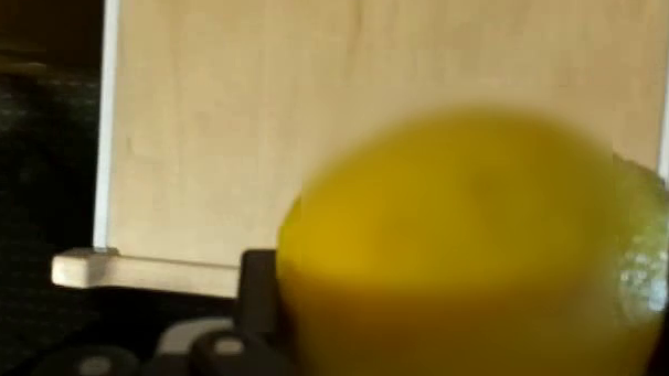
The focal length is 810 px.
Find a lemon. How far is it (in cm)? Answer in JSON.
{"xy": [475, 236], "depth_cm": 13.2}
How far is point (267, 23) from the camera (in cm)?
50.4
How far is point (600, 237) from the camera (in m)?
0.133
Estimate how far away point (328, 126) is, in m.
0.507
